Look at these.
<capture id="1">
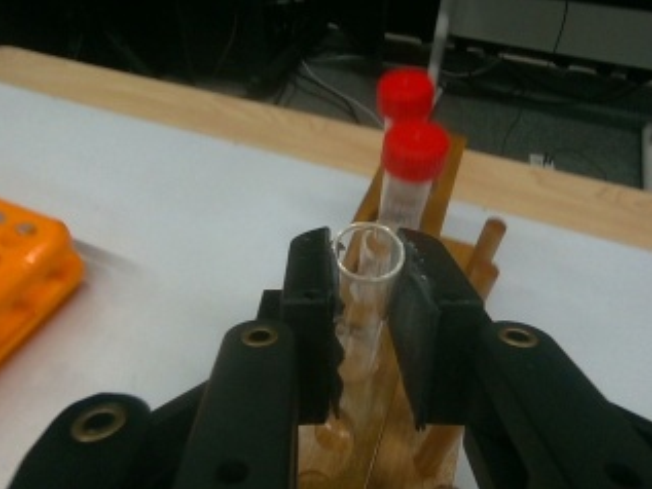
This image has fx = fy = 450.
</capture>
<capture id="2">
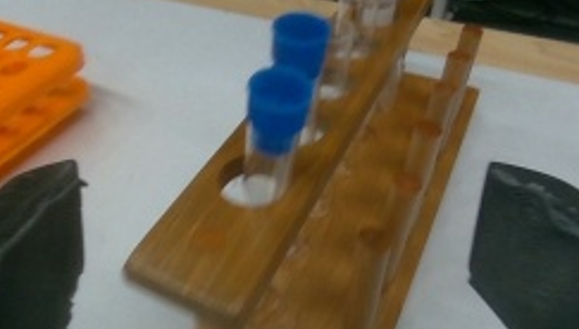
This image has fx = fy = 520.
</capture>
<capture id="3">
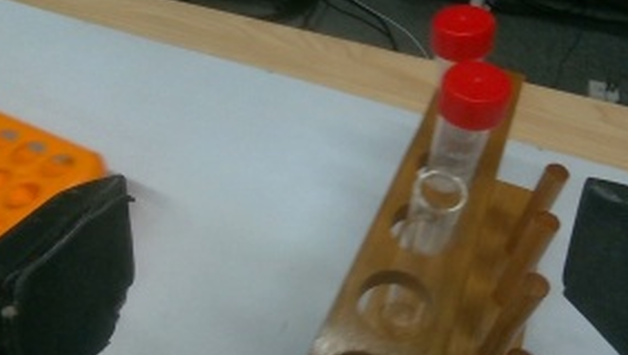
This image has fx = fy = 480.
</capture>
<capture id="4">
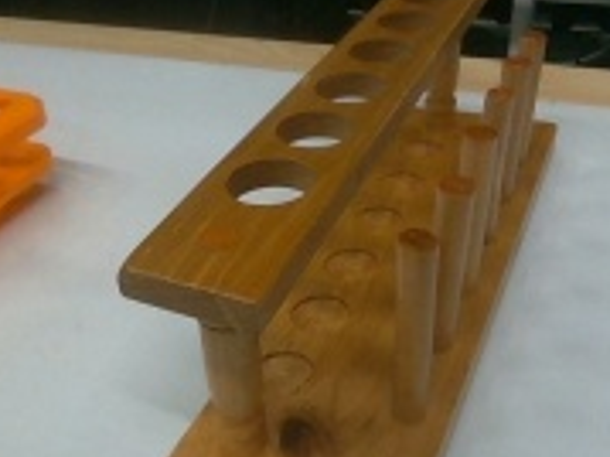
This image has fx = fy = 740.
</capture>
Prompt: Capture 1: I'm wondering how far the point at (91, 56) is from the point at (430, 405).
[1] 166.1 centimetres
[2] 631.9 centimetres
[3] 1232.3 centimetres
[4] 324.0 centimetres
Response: 1

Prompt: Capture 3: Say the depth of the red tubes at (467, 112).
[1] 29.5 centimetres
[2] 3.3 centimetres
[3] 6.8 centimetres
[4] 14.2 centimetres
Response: 4

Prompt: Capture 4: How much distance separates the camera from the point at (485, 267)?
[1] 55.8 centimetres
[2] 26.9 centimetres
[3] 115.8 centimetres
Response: 2

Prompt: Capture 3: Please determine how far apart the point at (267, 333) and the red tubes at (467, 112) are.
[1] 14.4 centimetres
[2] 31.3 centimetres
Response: 1

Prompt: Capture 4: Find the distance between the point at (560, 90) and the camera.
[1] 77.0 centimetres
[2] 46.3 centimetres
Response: 2

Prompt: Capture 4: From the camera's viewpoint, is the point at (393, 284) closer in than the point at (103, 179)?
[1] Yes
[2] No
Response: 1

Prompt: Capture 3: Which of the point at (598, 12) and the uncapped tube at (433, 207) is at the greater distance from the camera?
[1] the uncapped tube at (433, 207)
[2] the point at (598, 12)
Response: 2

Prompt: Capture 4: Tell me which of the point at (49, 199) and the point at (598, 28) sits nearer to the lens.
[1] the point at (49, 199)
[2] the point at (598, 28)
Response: 1

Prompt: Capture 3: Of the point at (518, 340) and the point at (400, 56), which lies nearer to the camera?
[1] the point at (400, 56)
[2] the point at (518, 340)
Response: 2

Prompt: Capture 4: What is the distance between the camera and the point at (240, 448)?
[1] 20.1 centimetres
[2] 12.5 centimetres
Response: 1

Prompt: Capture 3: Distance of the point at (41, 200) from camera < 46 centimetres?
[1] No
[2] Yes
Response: 2

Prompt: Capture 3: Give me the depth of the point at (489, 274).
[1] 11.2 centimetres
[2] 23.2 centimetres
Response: 2

